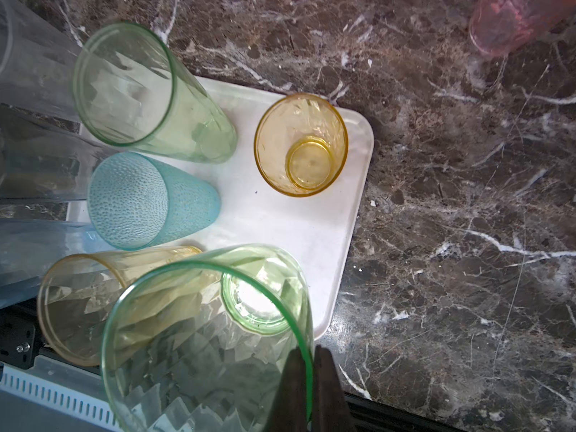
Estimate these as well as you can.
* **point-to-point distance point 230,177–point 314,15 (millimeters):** 211
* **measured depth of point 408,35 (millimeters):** 278
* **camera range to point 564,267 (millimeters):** 252
